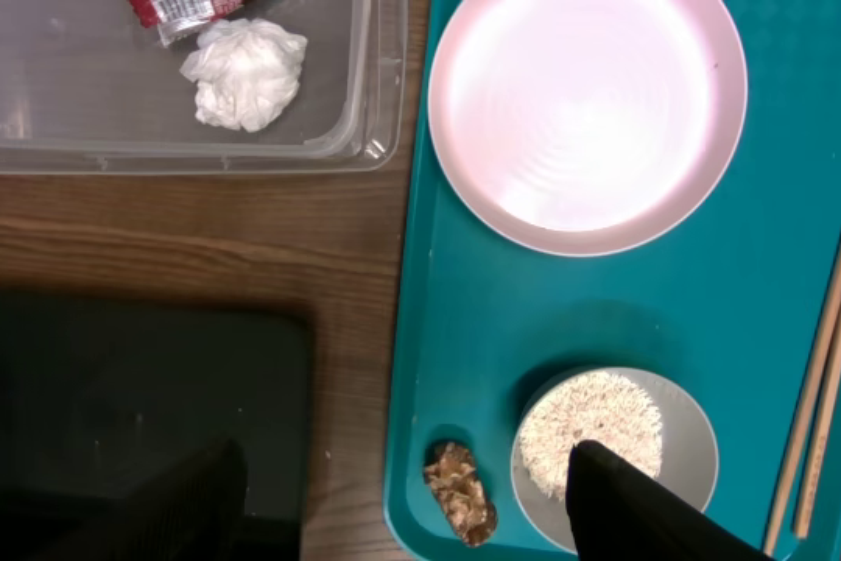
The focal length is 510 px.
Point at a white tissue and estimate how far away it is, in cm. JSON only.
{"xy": [245, 63], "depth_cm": 29.3}
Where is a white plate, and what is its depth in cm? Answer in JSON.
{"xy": [587, 94], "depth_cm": 31.7}
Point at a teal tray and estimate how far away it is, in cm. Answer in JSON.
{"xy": [695, 309], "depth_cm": 33.0}
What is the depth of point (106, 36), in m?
0.332
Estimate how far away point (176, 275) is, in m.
0.350
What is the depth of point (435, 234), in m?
0.335
